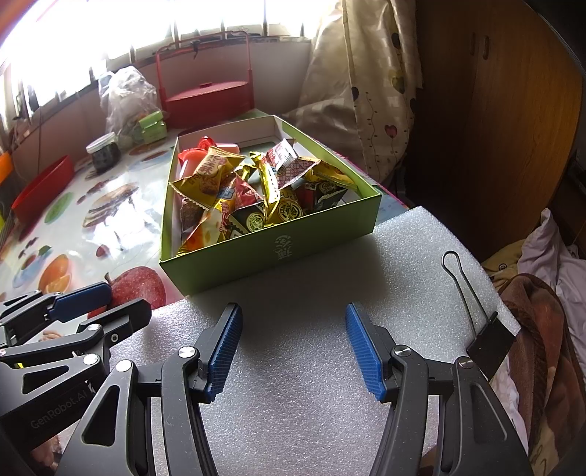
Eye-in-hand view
How far off is the foam sheet located at (x=311, y=385) from the green box located at (x=271, y=253)? No need to be exact.

Approximately 3 inches.

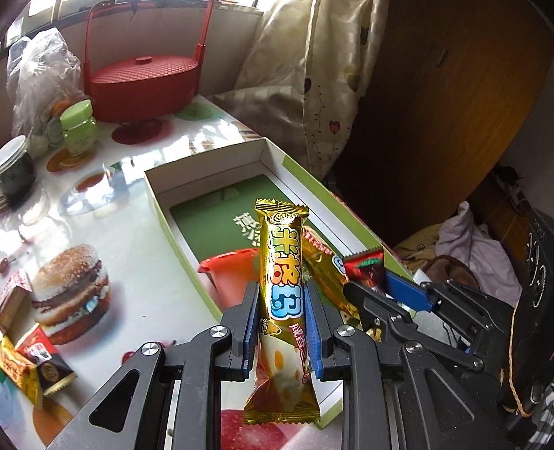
How far off is the gold snack bar located at (x=282, y=278) from point (x=343, y=172)? No need to be exact.

Approximately 35 inches.

